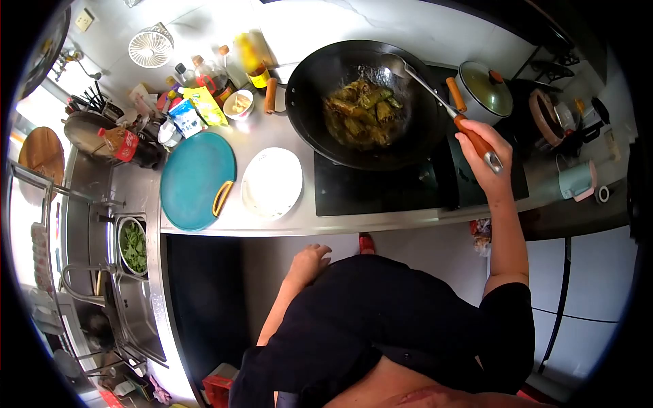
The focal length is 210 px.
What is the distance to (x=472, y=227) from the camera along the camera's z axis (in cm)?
118.5

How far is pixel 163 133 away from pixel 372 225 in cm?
81.7

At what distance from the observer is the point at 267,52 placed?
57.1 cm

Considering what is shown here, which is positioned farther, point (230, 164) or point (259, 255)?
point (259, 255)

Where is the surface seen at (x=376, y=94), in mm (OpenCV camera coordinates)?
(139, -262, 512)

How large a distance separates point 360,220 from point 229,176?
42.6 centimetres

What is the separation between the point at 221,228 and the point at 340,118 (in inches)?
19.14

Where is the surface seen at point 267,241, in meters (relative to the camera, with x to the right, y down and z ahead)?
(-0.320, 0.278, 1.110)

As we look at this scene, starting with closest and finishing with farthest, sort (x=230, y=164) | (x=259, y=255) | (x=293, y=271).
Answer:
(x=293, y=271)
(x=230, y=164)
(x=259, y=255)

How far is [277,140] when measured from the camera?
69.2 centimetres

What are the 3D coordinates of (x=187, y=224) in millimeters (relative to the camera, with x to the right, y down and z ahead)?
(-464, 111, 592)

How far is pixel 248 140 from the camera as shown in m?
0.671

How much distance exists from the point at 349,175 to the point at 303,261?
0.863 ft

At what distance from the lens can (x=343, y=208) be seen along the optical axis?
580 mm

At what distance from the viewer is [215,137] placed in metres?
0.654

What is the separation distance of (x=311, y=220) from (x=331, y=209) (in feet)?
0.203

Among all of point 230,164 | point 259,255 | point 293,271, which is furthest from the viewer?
point 259,255

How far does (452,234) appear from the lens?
46.96 inches

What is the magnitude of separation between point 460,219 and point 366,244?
2.536 feet

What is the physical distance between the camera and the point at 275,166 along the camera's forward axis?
589 millimetres

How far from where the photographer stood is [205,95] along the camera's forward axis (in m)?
0.525

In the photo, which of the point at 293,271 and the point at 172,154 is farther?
the point at 172,154
